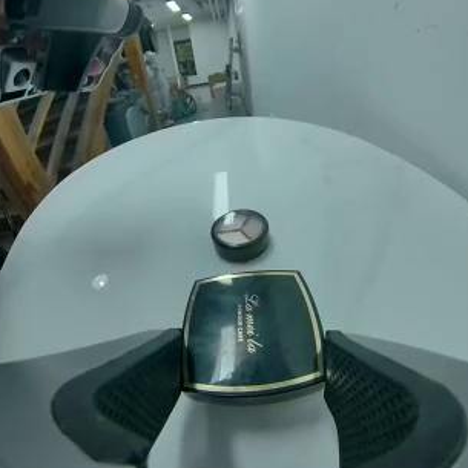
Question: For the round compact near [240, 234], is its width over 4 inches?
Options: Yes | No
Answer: No

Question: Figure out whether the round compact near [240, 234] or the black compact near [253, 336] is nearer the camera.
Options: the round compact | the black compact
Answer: the black compact

